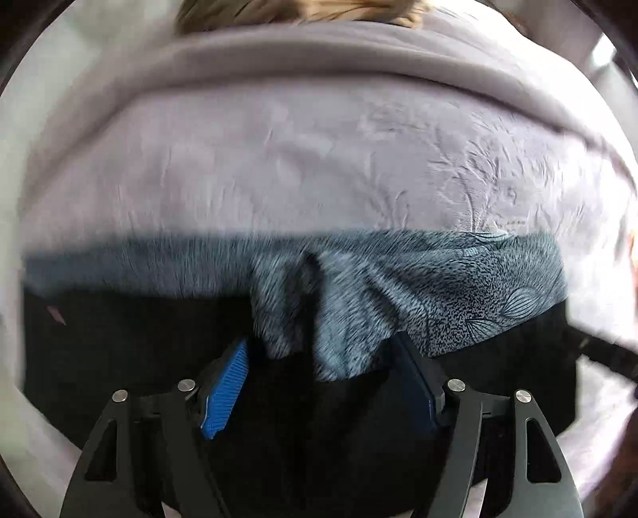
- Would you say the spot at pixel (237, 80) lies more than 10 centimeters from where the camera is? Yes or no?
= yes
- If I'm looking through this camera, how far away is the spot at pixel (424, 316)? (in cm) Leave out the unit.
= 11.8
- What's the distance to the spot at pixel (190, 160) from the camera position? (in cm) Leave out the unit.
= 16.8
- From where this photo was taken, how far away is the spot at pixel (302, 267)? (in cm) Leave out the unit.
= 11.9
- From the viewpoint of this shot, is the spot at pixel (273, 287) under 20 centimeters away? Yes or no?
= yes
